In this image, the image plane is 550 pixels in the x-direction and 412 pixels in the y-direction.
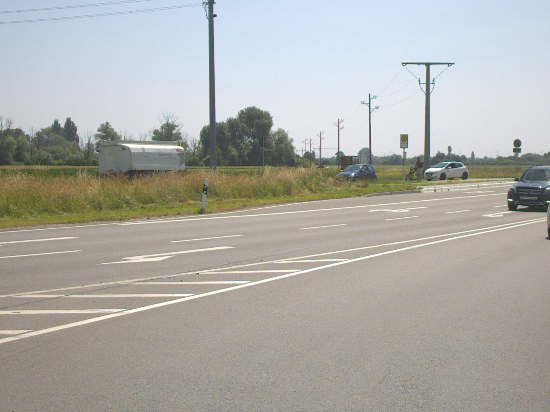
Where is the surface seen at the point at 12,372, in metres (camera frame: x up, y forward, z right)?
(-1.21, 8.67, -1.92)

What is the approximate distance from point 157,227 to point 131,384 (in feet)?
60.6

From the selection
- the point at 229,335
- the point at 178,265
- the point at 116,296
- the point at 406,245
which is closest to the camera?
the point at 229,335

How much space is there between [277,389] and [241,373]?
0.58 m

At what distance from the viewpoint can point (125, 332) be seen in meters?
10.8

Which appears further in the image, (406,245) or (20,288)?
(406,245)

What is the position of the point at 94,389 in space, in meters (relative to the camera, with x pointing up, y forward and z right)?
(-1.26, 8.20, -1.25)

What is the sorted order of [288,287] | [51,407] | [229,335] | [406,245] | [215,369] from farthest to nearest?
[406,245] > [288,287] > [229,335] > [215,369] > [51,407]

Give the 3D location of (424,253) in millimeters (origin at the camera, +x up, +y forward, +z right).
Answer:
(-872, 21755, 2759)

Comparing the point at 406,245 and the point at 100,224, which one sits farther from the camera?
the point at 100,224

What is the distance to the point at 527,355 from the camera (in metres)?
10.4

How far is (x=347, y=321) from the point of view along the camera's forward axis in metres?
11.9

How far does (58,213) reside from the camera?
31.9 meters

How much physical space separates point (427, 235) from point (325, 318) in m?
15.1

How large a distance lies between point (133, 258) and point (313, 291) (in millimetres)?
4884

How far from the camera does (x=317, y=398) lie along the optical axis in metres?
8.15

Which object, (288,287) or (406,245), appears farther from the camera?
(406,245)

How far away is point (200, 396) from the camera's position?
8086 millimetres

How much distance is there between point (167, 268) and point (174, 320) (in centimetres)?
542

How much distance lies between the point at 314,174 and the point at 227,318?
41.9 metres

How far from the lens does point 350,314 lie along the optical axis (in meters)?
12.6

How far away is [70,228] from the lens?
25.9 m

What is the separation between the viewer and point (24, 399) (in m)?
7.70
